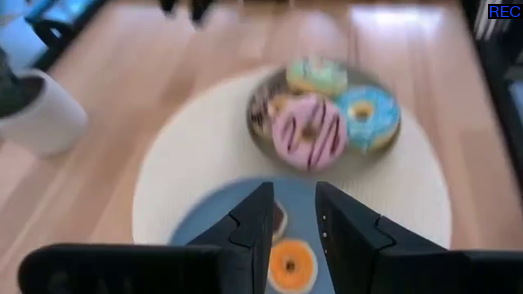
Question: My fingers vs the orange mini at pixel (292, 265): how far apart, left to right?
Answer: 1.6 cm right.

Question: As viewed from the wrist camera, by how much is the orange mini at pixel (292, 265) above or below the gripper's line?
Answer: 13.2 cm down.

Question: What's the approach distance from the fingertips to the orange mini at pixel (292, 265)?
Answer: 10.0 cm.

